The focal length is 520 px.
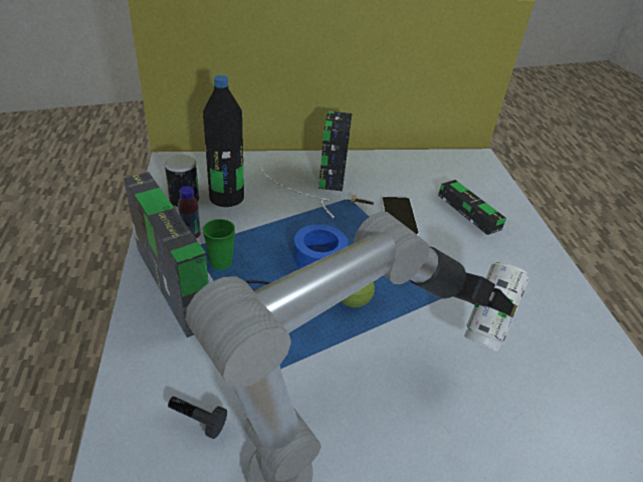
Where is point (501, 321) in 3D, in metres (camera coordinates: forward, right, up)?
(0.855, 0.287, -0.129)

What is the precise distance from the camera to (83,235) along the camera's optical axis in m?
2.346

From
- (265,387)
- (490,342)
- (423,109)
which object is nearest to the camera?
(265,387)

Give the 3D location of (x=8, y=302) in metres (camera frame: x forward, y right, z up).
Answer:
(2.000, -1.257, -0.249)

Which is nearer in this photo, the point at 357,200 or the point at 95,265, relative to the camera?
the point at 357,200

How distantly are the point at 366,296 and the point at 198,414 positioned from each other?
0.382m

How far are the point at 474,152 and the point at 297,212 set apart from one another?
1.999ft

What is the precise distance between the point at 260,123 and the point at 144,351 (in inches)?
30.82

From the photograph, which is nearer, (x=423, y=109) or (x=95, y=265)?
(x=423, y=109)

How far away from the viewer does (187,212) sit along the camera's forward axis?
111.0 cm

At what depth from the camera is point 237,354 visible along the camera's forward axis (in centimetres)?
44.8

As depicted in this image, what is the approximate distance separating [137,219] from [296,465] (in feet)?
1.907

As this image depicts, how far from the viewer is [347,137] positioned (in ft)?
4.105

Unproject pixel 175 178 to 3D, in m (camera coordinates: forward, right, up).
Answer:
(1.190, -0.341, 0.147)

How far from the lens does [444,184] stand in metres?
1.342

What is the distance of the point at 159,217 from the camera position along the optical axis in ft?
2.988

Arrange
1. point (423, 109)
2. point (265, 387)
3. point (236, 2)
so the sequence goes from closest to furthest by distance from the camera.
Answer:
point (265, 387) < point (236, 2) < point (423, 109)

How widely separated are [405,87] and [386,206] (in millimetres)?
380

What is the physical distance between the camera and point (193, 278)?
0.868 metres

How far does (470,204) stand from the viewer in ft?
4.203

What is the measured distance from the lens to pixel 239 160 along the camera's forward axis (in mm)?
1203

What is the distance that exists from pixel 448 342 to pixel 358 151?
0.703m
